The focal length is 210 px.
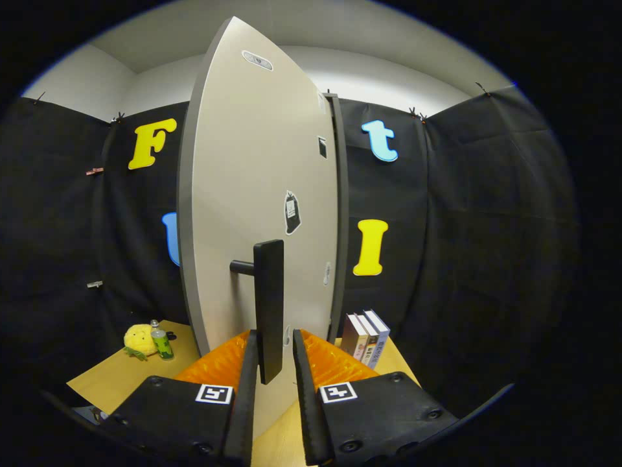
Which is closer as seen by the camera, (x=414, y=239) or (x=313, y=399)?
(x=313, y=399)

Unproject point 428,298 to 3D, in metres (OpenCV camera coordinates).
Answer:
(0.624, 0.364, 0.932)

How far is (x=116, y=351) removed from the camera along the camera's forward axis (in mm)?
589

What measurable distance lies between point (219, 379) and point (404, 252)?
1.07 meters

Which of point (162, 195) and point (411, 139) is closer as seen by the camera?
point (162, 195)

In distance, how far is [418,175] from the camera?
0.98 meters

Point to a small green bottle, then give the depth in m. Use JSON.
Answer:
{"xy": [161, 344], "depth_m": 0.480}

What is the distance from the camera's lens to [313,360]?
0.309 feet

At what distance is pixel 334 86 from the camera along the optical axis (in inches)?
35.86

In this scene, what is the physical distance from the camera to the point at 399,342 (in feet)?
3.37

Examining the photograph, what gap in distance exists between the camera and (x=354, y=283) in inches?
39.60

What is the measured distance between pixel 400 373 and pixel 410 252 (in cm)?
105.3

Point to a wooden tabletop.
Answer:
(116, 383)

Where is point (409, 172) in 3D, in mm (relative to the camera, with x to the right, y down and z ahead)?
(513, -353, 968)

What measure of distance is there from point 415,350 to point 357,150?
1229 mm

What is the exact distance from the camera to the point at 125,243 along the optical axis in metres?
0.70

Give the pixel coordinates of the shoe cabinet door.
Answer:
[258,194]

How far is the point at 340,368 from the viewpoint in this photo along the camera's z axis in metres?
0.09

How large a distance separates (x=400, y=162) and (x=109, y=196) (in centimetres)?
146.7

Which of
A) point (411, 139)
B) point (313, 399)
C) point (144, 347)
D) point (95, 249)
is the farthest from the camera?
point (411, 139)
